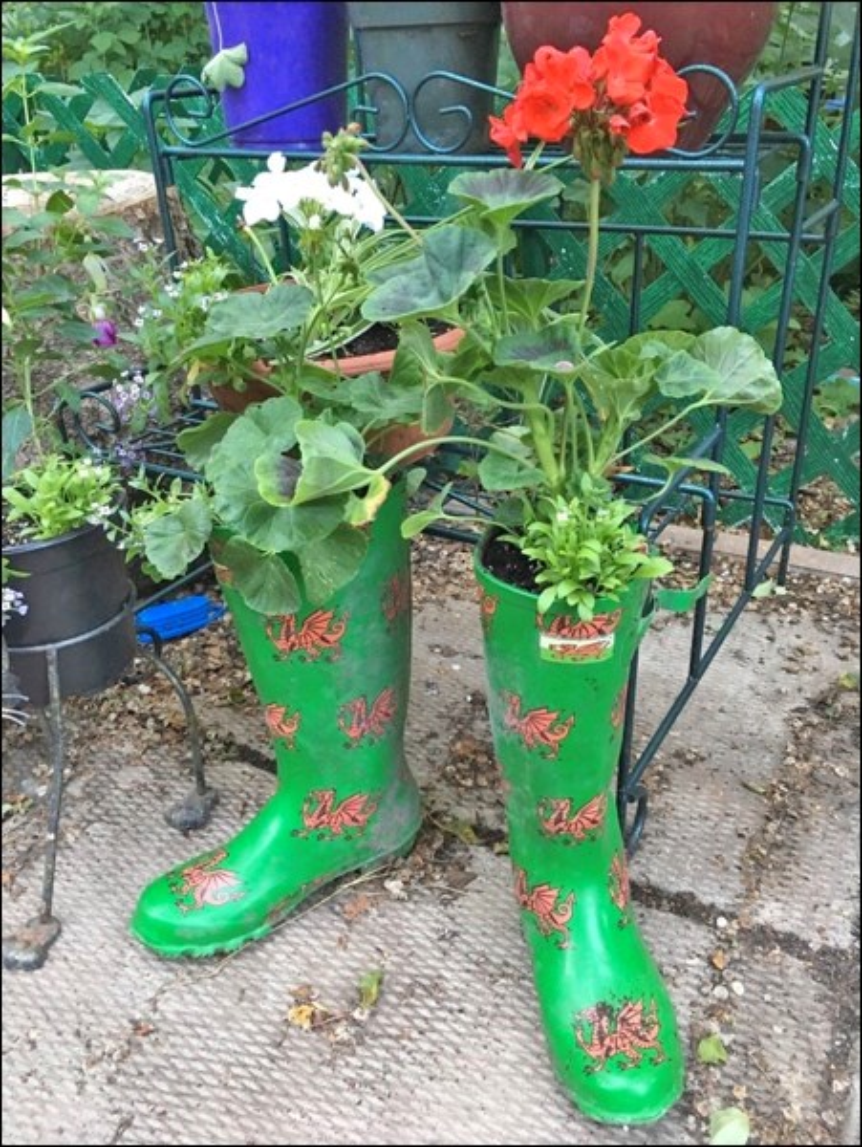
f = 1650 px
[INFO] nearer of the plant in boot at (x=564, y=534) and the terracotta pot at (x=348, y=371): plant in boot
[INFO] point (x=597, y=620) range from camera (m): 1.29
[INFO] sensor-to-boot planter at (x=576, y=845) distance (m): 1.39
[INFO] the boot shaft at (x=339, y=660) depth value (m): 1.46
